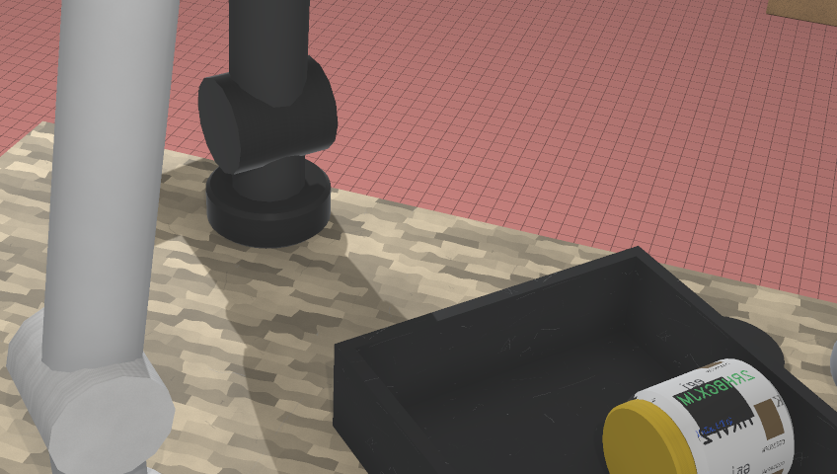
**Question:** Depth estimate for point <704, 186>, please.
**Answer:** ~2813 mm

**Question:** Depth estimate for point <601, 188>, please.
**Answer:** ~2785 mm

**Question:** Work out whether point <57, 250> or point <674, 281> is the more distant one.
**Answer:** point <674, 281>

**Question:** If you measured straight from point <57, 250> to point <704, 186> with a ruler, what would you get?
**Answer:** ~2292 mm

